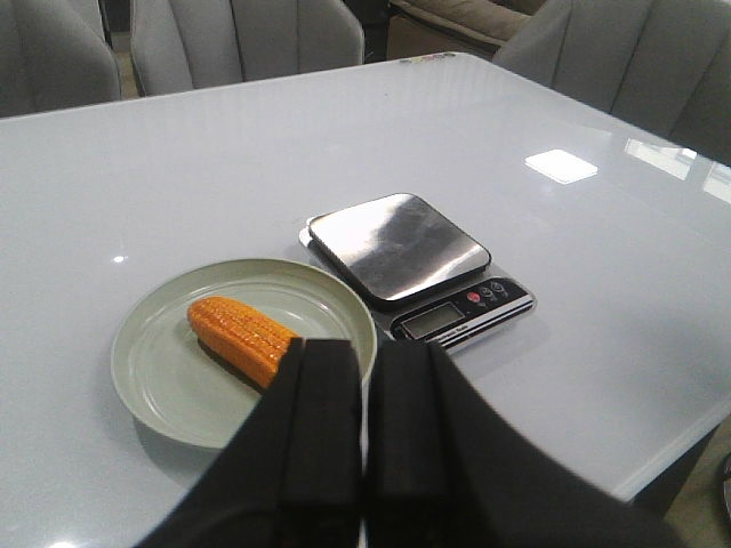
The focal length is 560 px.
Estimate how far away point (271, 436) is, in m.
0.081
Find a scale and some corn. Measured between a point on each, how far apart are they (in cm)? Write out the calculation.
Scale: at (430, 284), depth: about 48.5 cm
Corn: at (232, 328), depth: about 41.9 cm
Difference in the image plane: about 15.8 cm
Depth difference = 48.5 - 41.9 = 6.6 cm
Straight-line distance = sqrt(difference in the image plane^2 + depth difference^2) = sqrt(15.8^2 + 6.6^2) = 17.1 cm
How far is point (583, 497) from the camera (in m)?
0.067
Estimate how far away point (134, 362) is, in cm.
41.8
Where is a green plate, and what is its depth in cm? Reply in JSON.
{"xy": [171, 385], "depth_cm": 41.3}
